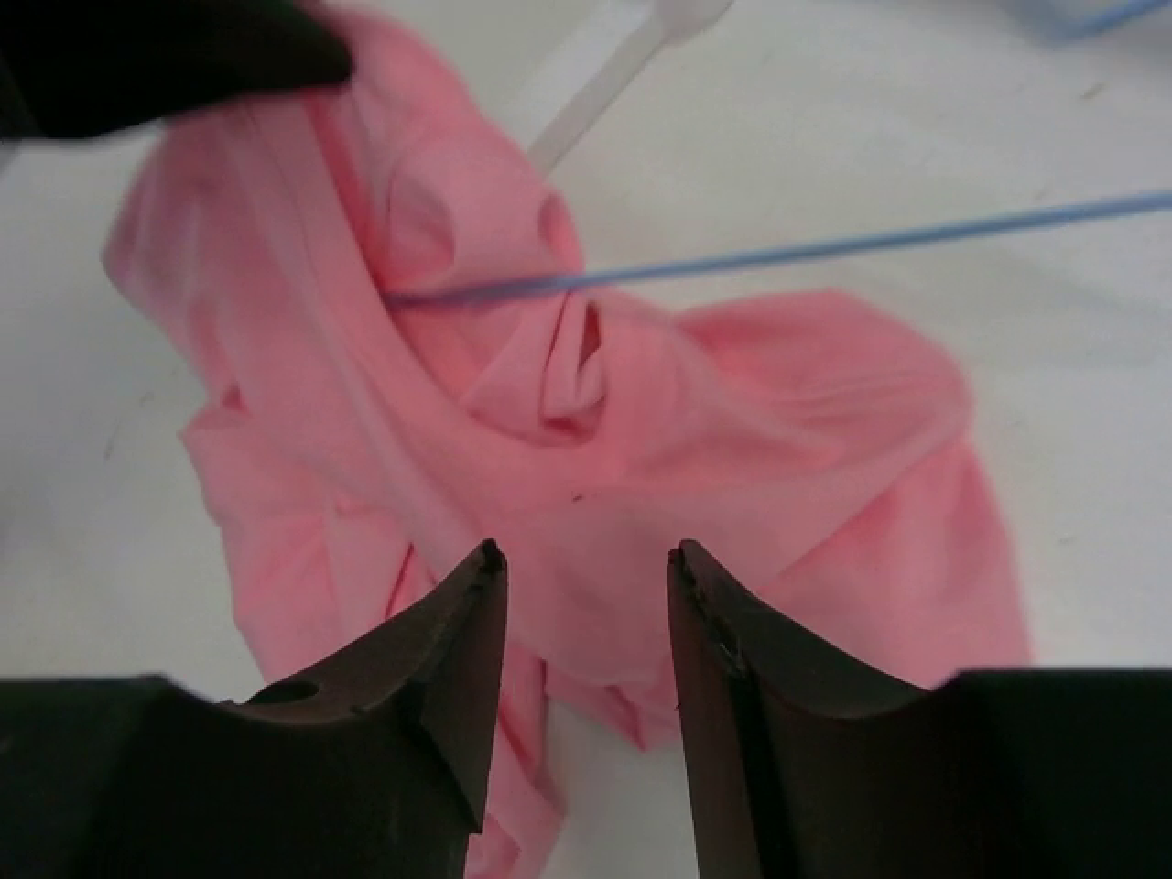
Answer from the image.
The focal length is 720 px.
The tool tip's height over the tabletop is 121 millimeters.
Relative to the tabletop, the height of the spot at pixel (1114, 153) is 0 millimeters.
